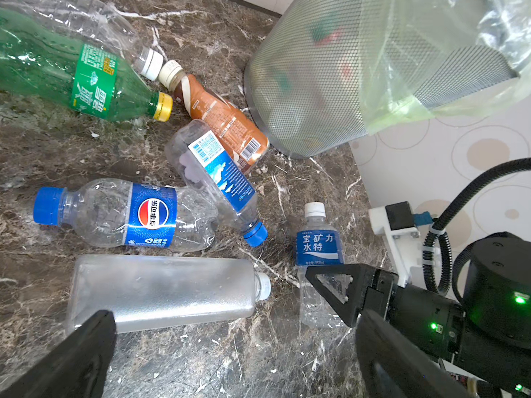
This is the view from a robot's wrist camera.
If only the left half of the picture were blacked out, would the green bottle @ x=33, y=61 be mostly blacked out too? yes
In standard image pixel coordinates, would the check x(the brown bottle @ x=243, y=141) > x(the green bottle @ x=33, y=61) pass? yes
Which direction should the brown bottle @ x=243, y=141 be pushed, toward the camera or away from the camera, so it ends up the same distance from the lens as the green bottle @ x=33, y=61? toward the camera
